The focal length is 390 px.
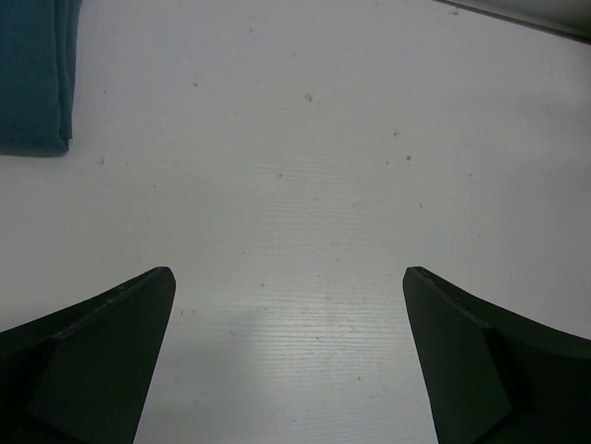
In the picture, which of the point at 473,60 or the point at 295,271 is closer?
the point at 295,271

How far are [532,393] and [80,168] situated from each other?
0.290m

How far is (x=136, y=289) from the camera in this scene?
11.9 cm

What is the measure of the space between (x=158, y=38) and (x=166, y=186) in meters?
0.132

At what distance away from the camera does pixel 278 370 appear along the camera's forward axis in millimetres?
269

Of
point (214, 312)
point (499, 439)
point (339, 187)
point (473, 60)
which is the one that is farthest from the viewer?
point (473, 60)

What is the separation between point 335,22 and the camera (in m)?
0.386

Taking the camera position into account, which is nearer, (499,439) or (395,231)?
(499,439)

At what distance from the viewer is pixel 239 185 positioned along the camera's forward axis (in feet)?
0.994

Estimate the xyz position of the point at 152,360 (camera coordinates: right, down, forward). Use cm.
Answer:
(-4.9, 4.7, 13.1)

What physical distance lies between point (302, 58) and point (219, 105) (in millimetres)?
96

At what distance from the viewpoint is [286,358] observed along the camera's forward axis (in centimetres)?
27.3

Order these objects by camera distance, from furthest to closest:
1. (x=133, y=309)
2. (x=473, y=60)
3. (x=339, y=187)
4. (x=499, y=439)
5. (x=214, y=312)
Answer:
(x=473, y=60), (x=339, y=187), (x=214, y=312), (x=133, y=309), (x=499, y=439)

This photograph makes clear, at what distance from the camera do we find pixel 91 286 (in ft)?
0.826

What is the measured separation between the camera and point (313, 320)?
0.942 feet

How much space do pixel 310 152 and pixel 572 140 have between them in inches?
12.91

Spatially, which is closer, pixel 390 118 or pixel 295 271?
pixel 295 271

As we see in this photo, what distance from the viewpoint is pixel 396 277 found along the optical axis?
0.319 metres

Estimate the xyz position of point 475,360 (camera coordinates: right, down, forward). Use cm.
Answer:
(4.2, 3.2, 8.7)

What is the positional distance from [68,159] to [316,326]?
8.38 inches

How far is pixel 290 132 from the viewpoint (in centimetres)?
33.1

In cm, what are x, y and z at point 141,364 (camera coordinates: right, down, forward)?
(-4.9, 4.5, 12.1)

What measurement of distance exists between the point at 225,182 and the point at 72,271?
12.0 cm
